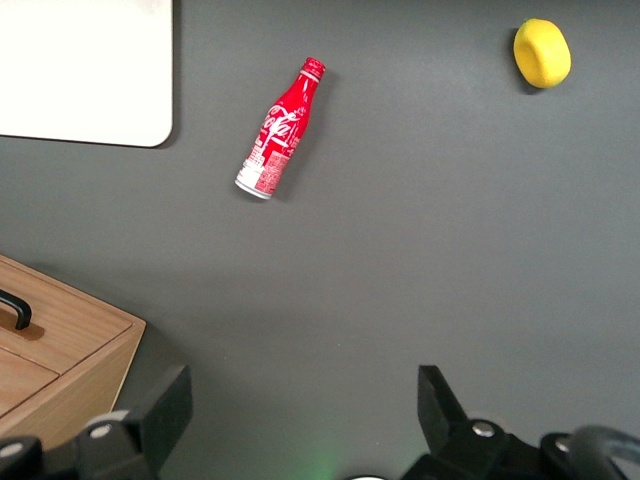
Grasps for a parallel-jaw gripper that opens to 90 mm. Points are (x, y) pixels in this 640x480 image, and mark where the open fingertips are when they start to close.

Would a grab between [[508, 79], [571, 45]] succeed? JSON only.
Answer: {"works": true}

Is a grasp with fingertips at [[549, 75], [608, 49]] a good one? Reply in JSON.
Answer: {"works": false, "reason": "finger_hits_object"}

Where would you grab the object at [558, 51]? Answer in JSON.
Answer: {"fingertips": [[506, 76], [571, 42]]}

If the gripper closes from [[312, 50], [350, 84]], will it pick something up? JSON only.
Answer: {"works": false, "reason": "off_balance"}

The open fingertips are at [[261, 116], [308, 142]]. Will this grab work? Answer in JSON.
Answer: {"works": true}

